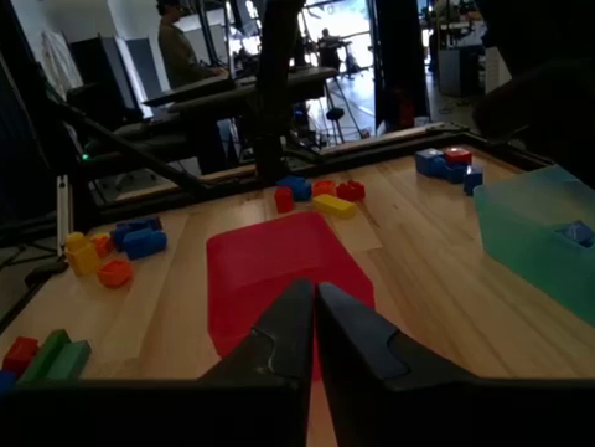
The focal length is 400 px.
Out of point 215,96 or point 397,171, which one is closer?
point 397,171

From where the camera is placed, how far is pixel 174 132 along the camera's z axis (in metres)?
1.10

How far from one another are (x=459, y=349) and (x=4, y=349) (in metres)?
0.47

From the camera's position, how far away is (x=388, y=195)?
61.8 centimetres

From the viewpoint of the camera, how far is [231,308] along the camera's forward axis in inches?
16.22

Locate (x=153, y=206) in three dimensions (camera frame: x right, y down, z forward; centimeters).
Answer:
(-27.5, -3.2, 75.4)

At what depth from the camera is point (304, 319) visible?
0.08m

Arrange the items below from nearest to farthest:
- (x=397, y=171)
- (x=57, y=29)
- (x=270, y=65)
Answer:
1. (x=270, y=65)
2. (x=397, y=171)
3. (x=57, y=29)

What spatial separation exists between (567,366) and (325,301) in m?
0.28

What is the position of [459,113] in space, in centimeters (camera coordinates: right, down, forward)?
(137.5, -93.6, 350.2)

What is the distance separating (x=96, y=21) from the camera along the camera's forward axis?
3.76 metres

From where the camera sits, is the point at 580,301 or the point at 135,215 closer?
the point at 580,301

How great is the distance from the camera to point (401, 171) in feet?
2.31

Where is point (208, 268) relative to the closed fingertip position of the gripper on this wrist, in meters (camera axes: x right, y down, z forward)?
(-0.088, 0.023, 0.263)

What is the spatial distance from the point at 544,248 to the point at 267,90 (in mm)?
462

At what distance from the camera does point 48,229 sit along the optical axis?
0.75m

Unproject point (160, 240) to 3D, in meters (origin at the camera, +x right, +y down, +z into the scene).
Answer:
(-0.202, 0.025, 0.585)

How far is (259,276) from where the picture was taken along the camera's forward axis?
0.45 meters

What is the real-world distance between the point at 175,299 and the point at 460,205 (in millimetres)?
382

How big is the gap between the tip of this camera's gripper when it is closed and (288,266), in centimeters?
34.9

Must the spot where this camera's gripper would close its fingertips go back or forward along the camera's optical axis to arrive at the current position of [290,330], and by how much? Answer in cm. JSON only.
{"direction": "back", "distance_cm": 3.5}

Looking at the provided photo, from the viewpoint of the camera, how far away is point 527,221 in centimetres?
35.1

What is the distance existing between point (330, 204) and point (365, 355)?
53.1cm

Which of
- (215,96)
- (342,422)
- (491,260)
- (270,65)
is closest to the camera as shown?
(342,422)

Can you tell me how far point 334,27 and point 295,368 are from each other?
3762 mm

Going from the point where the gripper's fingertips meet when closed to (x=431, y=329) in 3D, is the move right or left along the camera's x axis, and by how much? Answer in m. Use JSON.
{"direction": "right", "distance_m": 0.108}

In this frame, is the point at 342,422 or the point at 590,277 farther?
the point at 590,277
